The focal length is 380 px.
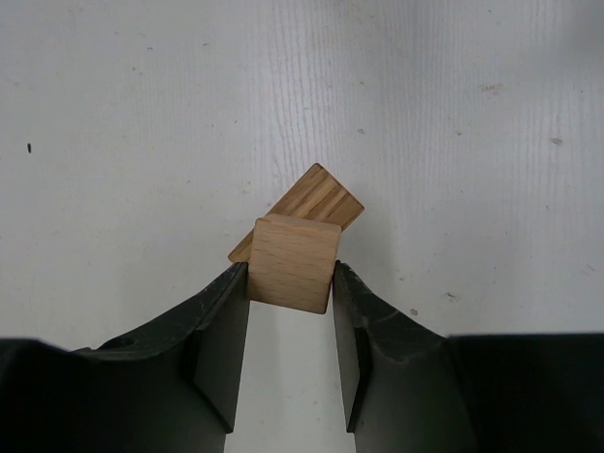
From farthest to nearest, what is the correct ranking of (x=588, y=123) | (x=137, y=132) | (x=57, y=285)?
(x=57, y=285) → (x=137, y=132) → (x=588, y=123)

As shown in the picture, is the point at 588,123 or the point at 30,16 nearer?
the point at 588,123

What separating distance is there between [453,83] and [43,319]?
36.4 cm

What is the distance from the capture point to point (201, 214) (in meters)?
0.284

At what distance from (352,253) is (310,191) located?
0.368ft

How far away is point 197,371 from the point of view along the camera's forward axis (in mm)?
76

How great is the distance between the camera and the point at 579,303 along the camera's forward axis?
0.245m

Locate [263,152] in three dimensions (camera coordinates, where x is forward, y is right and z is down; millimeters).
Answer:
(273, -28, -53)

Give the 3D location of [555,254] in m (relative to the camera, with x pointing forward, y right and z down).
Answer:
(0.245, 0.166, 0.018)

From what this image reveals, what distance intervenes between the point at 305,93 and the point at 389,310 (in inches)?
8.12

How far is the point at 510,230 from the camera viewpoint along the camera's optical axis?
24.9 cm

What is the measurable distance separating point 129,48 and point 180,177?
0.104m

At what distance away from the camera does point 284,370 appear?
28.1 cm

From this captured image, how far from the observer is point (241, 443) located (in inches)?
11.44

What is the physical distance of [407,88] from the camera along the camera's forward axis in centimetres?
25.4

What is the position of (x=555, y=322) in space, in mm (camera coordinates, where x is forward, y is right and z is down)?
(248, 168, 64)

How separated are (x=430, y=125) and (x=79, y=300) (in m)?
0.301

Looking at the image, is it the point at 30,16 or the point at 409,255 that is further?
the point at 30,16

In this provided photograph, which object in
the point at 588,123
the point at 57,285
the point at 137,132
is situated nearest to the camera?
the point at 588,123

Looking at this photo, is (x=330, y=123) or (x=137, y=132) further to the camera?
(x=137, y=132)

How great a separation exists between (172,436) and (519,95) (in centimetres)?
26.9

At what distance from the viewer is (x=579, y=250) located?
0.796ft

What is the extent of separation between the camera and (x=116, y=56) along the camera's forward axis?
28.7 cm
